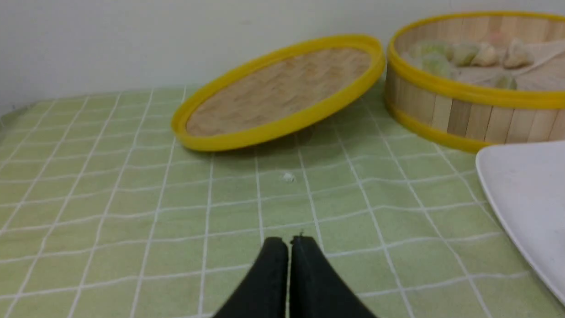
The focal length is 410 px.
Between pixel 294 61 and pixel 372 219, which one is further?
pixel 294 61

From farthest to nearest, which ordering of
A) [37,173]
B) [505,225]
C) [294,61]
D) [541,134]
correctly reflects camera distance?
1. [294,61]
2. [37,173]
3. [541,134]
4. [505,225]

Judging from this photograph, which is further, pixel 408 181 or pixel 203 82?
pixel 203 82

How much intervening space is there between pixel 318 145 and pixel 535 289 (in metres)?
0.242

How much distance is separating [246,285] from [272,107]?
1.349 ft

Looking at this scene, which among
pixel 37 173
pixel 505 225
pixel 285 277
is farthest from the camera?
pixel 37 173

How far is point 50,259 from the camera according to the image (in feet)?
1.120

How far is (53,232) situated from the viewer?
1.215ft

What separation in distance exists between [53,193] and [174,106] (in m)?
0.199

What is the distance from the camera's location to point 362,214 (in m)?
0.356

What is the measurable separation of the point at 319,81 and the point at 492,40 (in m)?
0.266

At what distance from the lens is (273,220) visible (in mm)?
361

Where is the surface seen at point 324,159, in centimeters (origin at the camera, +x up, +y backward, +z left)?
(0.0, -43.3, -4.4)

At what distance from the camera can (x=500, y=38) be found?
1.870ft

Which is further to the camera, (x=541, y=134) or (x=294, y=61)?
(x=294, y=61)

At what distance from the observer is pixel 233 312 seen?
7.7cm

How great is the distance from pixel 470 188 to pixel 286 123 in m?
0.177

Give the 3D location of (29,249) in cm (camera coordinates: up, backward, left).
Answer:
(-7.8, -35.3, 21.8)

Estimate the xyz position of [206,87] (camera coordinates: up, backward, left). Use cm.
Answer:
(9.5, -55.2, 10.1)

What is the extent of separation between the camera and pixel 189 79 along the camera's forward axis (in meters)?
0.624

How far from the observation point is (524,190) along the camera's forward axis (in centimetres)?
36.0

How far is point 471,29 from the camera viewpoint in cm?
57.7

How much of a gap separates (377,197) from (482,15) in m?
0.359
